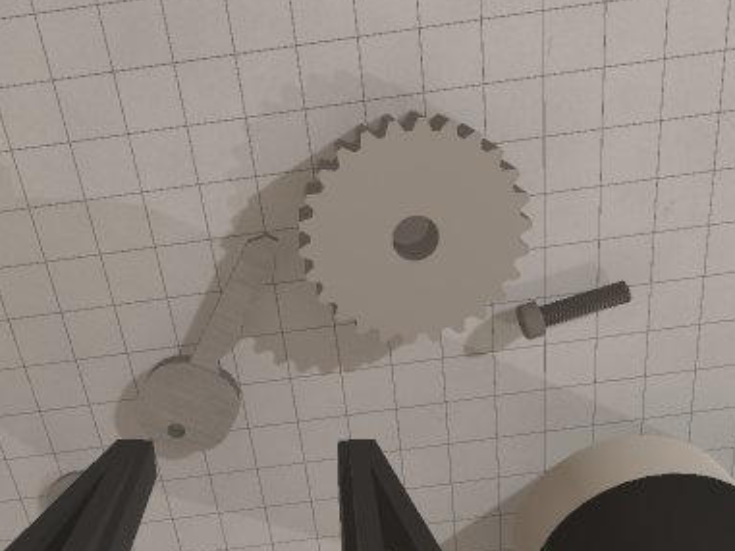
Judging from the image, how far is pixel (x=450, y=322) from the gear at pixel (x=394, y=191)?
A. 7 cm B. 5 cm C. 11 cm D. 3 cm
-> D
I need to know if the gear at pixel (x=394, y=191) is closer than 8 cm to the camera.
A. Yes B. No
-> B
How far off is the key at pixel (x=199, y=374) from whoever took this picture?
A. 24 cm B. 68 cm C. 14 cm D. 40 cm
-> C
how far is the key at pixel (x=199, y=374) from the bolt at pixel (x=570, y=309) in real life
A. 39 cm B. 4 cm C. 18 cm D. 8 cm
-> D
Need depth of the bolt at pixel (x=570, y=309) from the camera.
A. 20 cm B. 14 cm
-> B
